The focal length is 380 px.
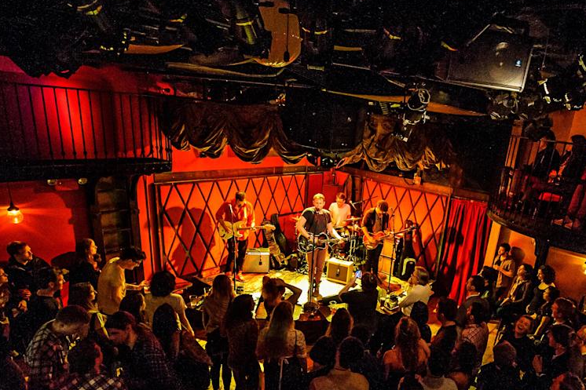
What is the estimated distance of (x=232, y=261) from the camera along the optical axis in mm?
9960

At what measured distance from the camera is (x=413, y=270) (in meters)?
9.21

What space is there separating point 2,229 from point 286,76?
5282mm

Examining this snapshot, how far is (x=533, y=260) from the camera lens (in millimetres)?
8483

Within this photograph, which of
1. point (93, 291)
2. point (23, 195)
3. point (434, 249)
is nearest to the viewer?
point (93, 291)

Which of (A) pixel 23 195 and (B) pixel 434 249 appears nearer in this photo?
(A) pixel 23 195

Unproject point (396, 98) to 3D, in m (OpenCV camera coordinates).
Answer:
(2.00, -1.79, 7.18)

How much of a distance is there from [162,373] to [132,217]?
531cm

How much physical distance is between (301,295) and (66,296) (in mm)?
4539

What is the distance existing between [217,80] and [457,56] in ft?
15.8

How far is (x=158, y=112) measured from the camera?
7672 mm

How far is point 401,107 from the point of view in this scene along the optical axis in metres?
5.79

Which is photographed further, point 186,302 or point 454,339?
point 186,302

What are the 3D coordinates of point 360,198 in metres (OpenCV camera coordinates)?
(2.21, 0.14, 11.86)

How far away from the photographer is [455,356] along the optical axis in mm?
3449

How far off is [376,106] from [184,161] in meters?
4.39

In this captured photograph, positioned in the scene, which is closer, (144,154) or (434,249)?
(144,154)

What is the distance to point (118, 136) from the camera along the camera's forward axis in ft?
24.4

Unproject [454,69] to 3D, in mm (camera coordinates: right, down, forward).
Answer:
(1557, -1180, 3575)

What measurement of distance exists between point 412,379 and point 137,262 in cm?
394

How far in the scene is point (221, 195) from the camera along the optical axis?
9.84 metres

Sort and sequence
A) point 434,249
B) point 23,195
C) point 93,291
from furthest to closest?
point 434,249 → point 23,195 → point 93,291

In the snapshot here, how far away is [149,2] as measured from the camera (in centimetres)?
330
